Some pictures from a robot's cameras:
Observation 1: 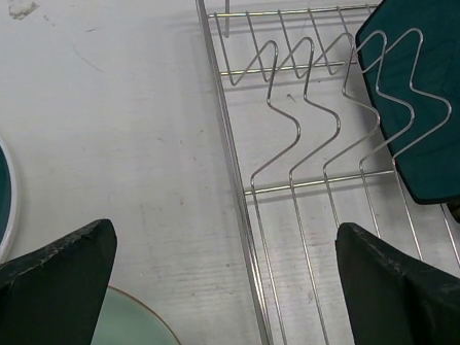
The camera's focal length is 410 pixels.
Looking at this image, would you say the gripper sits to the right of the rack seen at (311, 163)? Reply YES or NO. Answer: NO
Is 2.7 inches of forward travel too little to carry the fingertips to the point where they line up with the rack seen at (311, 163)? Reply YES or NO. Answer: YES
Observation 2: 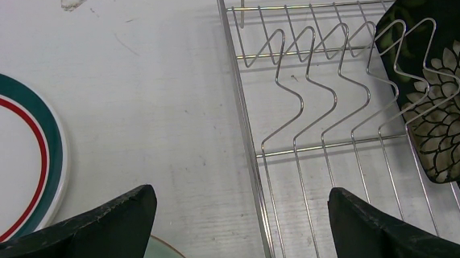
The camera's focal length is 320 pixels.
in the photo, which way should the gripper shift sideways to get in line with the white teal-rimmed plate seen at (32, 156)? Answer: left
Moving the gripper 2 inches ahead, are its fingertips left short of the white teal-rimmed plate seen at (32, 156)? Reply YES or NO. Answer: YES
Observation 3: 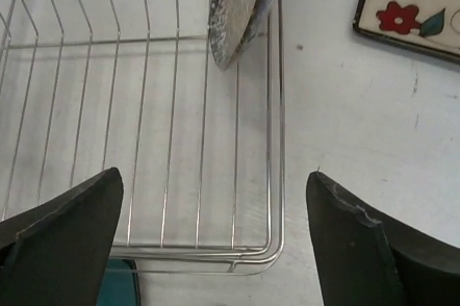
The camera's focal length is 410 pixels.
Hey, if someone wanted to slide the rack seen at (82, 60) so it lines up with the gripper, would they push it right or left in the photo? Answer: right
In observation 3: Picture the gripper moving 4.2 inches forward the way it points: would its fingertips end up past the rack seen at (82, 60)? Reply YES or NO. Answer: NO
